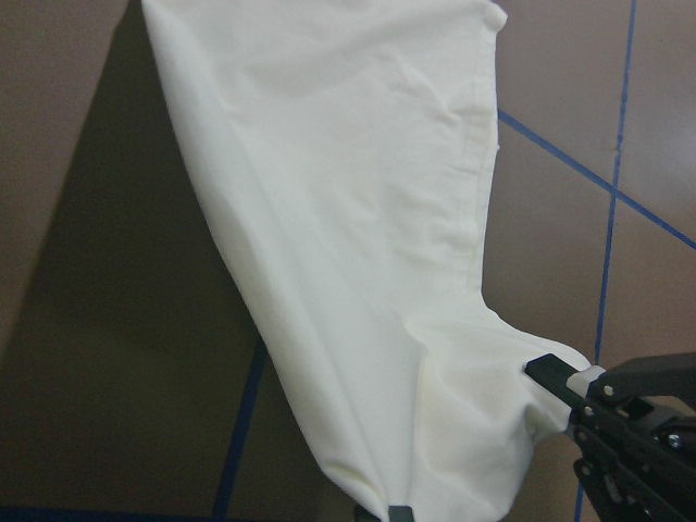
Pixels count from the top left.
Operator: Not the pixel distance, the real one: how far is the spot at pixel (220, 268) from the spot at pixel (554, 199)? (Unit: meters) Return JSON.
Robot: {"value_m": 0.38}
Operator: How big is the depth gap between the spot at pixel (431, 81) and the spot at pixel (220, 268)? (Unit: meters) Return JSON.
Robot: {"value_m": 0.11}
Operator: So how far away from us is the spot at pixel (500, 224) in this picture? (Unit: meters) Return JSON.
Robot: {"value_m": 0.50}
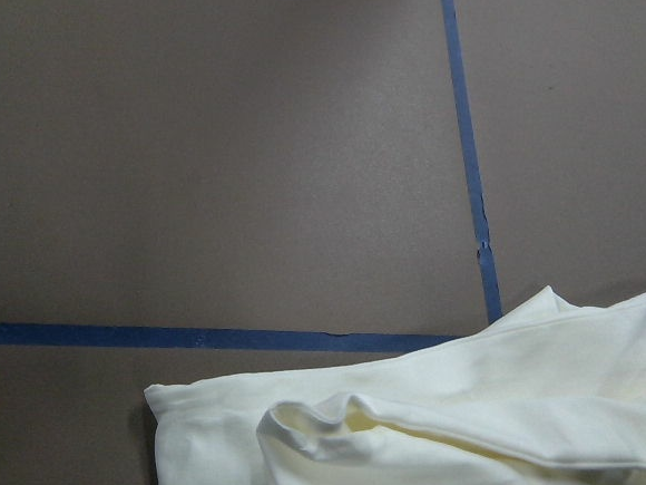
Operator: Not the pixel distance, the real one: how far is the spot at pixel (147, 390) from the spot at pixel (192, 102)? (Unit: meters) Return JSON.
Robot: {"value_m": 0.16}
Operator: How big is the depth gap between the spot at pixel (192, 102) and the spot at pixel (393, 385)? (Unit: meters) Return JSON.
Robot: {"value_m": 0.04}
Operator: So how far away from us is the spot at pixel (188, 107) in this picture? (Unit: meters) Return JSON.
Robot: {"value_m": 0.30}
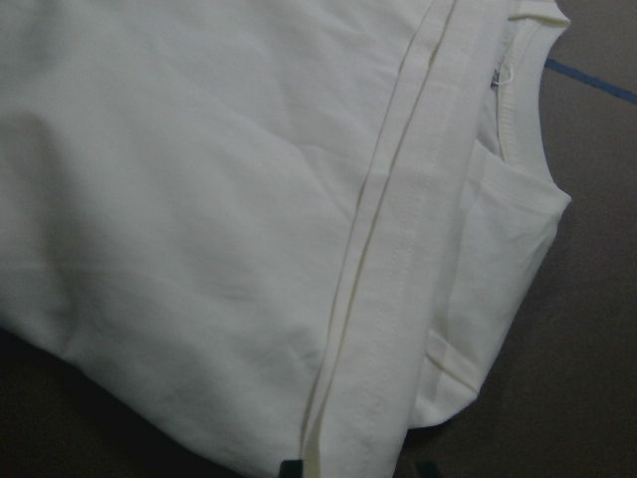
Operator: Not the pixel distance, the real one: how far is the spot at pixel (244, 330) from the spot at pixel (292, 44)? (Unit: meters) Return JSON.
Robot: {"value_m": 0.17}
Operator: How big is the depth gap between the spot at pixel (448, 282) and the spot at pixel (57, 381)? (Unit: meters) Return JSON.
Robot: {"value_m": 0.04}
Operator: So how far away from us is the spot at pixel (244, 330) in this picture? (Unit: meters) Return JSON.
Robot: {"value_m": 0.18}
